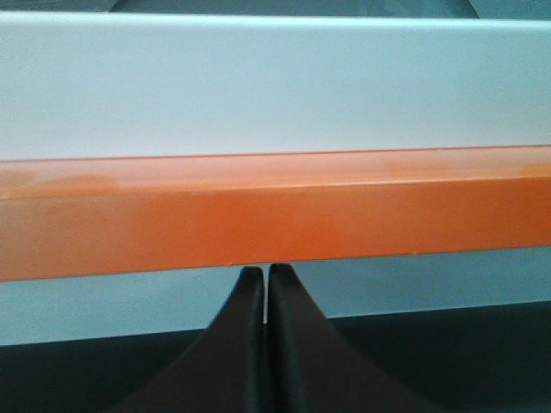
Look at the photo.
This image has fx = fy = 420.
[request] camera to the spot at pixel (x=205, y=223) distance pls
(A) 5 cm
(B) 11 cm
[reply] B
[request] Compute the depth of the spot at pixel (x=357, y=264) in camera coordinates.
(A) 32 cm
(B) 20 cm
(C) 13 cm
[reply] B
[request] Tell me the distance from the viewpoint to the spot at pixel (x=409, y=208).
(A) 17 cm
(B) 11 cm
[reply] B
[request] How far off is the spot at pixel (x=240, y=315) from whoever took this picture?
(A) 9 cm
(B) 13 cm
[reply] A
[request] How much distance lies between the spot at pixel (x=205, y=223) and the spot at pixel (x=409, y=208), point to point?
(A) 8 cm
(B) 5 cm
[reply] B
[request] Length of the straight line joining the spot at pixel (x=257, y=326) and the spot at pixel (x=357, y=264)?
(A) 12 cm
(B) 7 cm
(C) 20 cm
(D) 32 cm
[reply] A
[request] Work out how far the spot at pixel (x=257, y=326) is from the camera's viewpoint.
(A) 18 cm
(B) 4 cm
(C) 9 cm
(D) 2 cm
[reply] C
